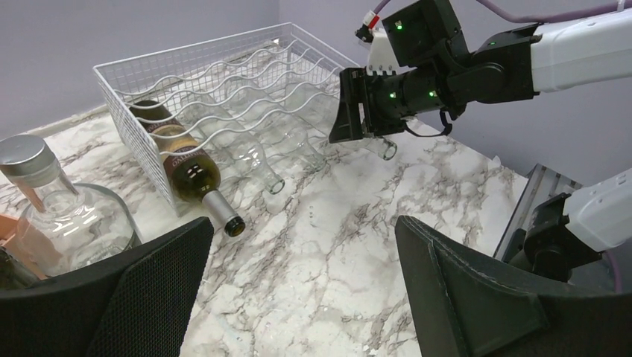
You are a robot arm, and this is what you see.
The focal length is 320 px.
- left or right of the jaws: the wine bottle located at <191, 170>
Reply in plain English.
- Pretty sure it's left.
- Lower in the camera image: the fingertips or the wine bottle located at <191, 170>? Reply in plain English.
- In the camera image, the fingertips appear lower than the wine bottle located at <191, 170>.
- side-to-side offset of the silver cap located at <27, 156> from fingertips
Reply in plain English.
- It's 8.1 in to the left.
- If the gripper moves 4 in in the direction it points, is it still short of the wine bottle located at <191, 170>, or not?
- yes
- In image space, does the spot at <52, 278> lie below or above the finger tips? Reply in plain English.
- In the camera image, the spot at <52, 278> is below the finger tips.
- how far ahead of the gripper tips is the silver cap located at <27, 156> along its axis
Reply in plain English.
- 3.4 in or so.
